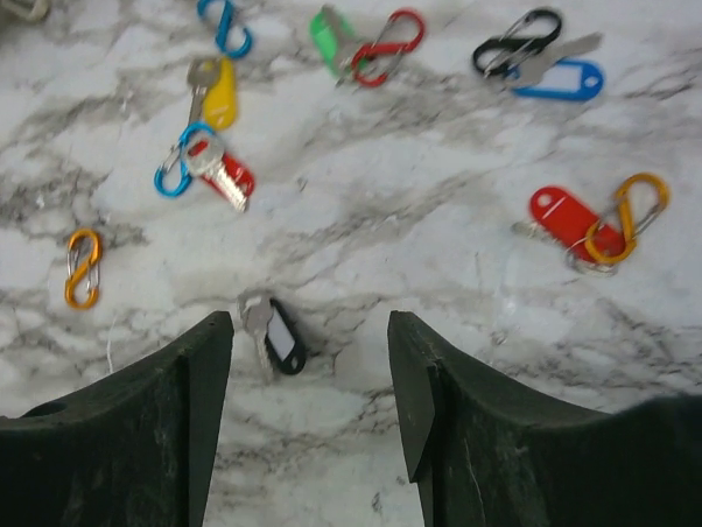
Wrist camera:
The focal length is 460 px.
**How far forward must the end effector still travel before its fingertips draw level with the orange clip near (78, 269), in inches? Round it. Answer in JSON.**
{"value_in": 4}

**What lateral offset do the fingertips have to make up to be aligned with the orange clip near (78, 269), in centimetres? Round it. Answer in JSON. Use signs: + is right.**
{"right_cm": -15}

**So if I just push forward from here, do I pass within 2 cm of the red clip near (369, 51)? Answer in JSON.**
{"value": false}

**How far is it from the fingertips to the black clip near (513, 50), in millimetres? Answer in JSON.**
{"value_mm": 196}

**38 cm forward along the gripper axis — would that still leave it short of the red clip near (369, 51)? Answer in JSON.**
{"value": false}

